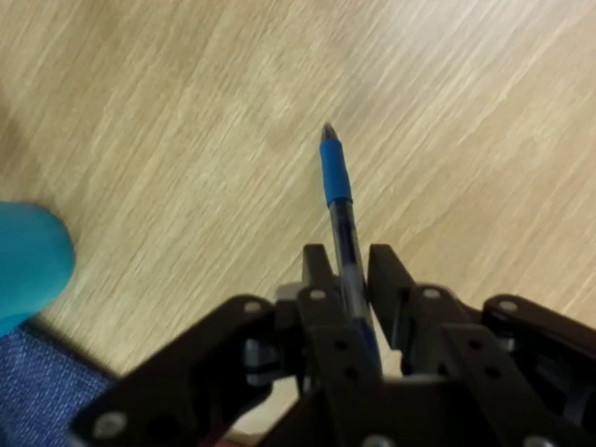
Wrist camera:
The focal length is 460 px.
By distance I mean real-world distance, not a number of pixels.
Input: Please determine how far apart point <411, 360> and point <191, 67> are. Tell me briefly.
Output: Roughly 18.6 centimetres.
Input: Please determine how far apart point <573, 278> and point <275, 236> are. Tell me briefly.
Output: Roughly 15.5 centimetres.
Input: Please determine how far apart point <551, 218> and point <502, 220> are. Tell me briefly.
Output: Roughly 2.3 centimetres.
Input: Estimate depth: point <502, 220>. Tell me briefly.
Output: 24.2 centimetres.
